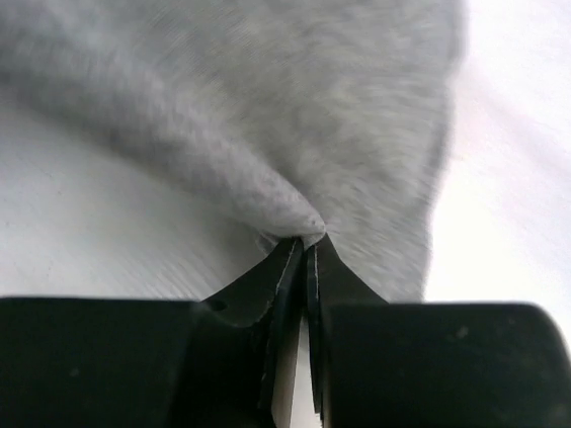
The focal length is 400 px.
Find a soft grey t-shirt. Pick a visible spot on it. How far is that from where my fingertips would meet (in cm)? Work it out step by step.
Where the fingertips would meet: at (307, 235), depth: about 14.9 cm
Soft grey t-shirt: at (270, 74), depth: about 17.1 cm
Ahead = object depth - fingertip depth = 17.1 - 14.9 = 2.2 cm
Right of the fingertips: about -1.7 cm
Down from the fingertips: about -6.7 cm
Straight-line distance = sqrt(ahead^2 + right^2 + down^2) = sqrt(2.2^2 + (-1.7)^2 + (-6.7)^2) = 7.3 cm
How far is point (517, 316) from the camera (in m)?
0.033
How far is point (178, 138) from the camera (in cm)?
15.8
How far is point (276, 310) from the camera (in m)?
0.074
